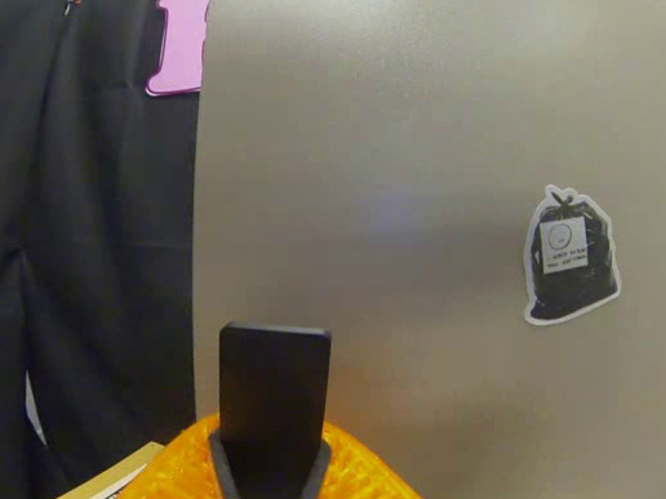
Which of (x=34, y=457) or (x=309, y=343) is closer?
(x=309, y=343)

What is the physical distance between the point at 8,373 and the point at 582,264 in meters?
0.908

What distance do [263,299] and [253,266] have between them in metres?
0.013

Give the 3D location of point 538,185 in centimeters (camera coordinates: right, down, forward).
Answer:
(6.3, -2.1, 11.2)

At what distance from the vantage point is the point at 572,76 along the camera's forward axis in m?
0.106

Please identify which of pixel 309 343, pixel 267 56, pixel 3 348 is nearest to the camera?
pixel 309 343

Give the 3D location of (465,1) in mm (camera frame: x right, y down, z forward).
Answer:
(49, -93, 111)

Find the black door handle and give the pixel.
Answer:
[274, 390]

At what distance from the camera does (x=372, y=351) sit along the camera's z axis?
125 mm

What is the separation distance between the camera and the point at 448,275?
11.9 cm

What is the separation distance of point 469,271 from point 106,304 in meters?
0.733

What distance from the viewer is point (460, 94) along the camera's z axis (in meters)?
0.114

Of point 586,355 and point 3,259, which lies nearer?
point 586,355

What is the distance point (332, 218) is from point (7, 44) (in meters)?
1.059

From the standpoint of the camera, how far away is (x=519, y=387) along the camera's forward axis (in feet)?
0.379

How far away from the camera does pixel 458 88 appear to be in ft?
0.375

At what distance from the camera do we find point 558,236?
112mm

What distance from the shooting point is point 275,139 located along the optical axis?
0.126m
